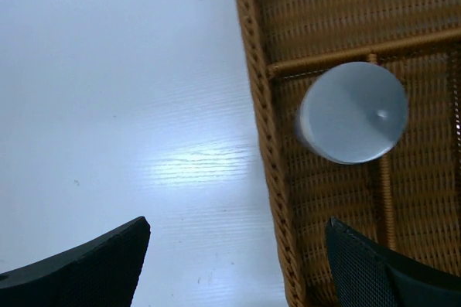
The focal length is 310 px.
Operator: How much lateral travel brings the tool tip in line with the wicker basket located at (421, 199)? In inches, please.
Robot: right 7.4 in
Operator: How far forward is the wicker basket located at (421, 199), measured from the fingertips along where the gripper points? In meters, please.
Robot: 0.111 m
